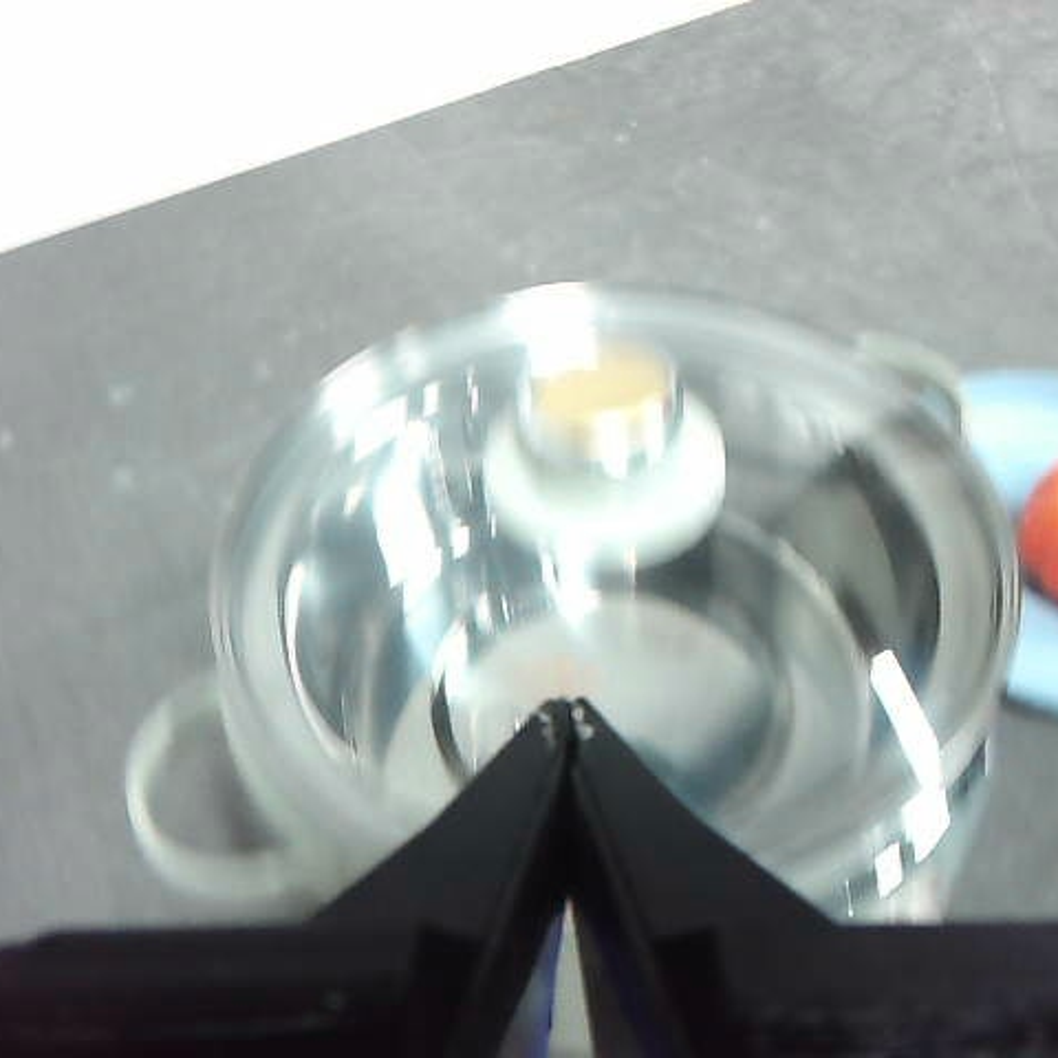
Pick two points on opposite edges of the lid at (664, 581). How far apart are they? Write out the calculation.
Real span ≈ 23.7 cm
Edges: (223, 541), (1011, 613)
Span in pixels = √((1011 − 223)² + (613 − 541)²) = 791 px
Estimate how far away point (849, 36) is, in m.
0.818
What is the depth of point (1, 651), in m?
0.468
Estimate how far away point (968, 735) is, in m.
0.255
